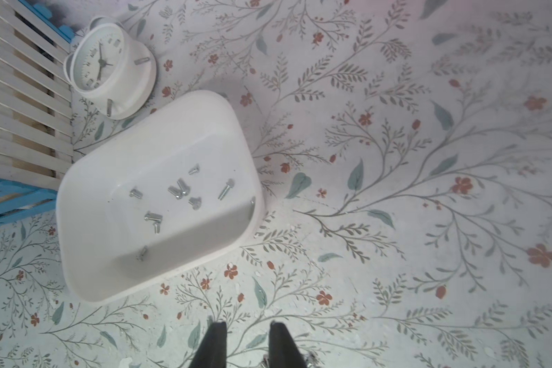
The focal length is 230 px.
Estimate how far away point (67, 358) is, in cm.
33.2
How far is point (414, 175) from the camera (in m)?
0.231
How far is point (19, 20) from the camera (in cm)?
34.2
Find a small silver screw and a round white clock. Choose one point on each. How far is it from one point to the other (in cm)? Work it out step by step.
Small silver screw: at (229, 183), depth ≈ 29.0 cm
Round white clock: at (111, 65), depth ≈ 31.5 cm
Difference in the image plane ≈ 22.1 cm
Depth difference = 31.5 - 29.0 = 2.5 cm
Total distance = √(difference in the image plane² + depth difference²) = √(22.1² + 2.5²) = 22.2 cm
